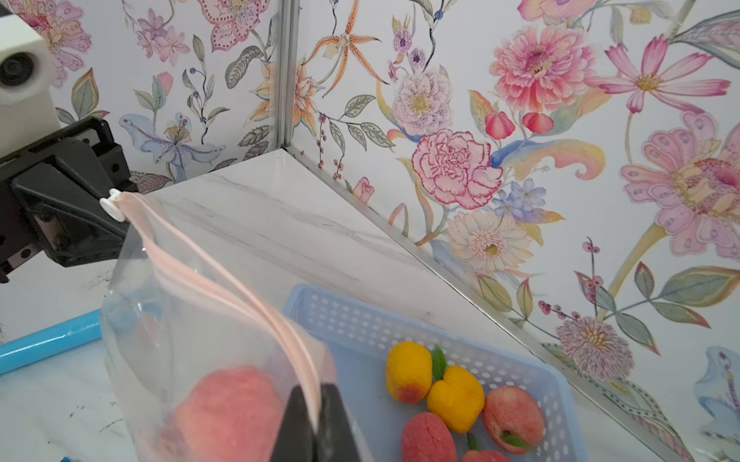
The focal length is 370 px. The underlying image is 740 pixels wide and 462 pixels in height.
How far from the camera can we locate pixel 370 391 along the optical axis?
0.502 m

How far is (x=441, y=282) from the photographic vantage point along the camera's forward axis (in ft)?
2.195

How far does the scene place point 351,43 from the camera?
2.242 ft

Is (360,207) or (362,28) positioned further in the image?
(360,207)

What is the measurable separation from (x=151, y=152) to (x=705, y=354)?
91.6cm

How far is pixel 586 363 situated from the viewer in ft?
2.023

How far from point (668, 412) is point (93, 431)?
0.720 meters

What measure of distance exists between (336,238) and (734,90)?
528 millimetres

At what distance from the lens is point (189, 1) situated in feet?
2.026

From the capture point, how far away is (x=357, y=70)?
27.47 inches

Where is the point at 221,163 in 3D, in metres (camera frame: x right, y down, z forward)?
(-0.364, -0.154, 0.844)

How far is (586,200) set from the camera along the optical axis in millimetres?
537

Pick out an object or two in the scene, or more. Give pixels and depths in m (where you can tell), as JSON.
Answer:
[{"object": "basket", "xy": [366, 318], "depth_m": 0.500}, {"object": "pink plastic zipper strip", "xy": [217, 285]}]

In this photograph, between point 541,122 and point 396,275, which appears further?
point 396,275

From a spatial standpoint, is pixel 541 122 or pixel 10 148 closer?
pixel 10 148

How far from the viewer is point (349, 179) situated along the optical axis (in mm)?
811

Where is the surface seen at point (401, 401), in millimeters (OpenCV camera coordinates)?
(34, 195, 488)

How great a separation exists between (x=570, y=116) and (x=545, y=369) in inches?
11.55
